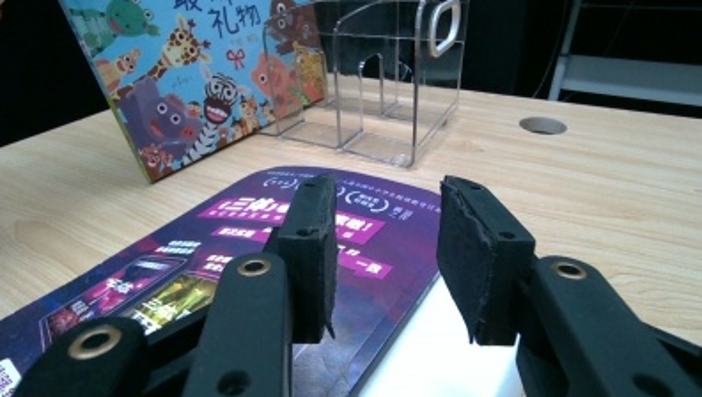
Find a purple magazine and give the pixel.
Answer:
(249, 249)

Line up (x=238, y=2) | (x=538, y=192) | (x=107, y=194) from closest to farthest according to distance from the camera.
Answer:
(x=538, y=192) → (x=107, y=194) → (x=238, y=2)

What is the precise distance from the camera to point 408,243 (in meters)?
0.20

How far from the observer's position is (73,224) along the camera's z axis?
318 millimetres

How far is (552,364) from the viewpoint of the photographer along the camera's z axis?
0.221 feet

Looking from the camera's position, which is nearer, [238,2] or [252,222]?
[252,222]

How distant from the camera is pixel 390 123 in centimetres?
45.2

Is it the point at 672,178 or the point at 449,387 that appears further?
the point at 672,178

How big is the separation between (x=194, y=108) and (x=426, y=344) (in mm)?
325

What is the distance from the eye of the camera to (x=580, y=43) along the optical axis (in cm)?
162.3

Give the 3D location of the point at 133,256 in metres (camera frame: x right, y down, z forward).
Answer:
(-0.132, 0.035, 0.236)

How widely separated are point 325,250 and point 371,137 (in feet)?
1.16

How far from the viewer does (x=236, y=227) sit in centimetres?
23.4

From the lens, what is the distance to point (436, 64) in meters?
0.35

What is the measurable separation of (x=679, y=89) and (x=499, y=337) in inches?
75.42

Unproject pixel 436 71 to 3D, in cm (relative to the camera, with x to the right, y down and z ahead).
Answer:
(7.9, -11.7, 35.1)

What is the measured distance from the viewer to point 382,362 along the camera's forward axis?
0.509 ft

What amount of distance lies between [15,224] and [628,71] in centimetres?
191.7
